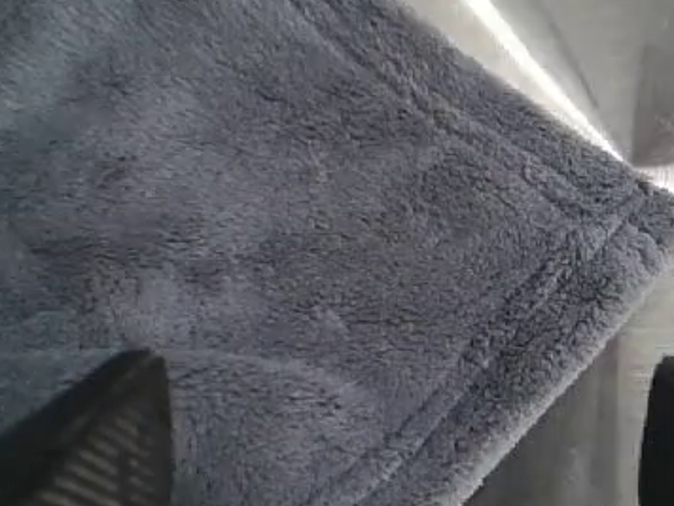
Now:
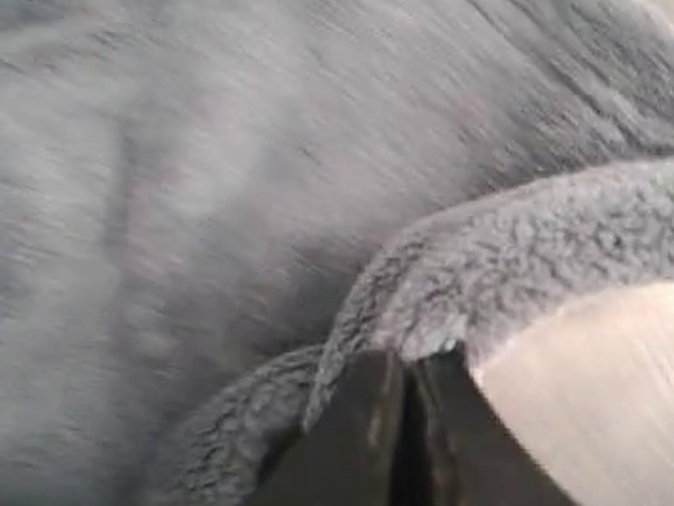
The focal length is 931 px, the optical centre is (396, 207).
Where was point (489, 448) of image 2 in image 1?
on the gripper
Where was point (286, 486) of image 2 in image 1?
on the gripper
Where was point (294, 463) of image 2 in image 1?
on the gripper
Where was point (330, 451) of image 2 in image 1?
on the gripper
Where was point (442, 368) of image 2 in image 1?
on the gripper
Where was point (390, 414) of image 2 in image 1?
on the gripper
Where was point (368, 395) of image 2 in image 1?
on the gripper
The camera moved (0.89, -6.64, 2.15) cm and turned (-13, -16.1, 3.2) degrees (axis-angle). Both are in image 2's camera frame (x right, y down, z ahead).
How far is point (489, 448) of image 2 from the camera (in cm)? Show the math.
Match in image 1: it moves with the camera, so can't triangulate
Estimated depth: about 9.0 cm
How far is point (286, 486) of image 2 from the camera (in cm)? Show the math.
Match in image 1: it moves with the camera, so can't triangulate
Estimated depth: about 8.2 cm
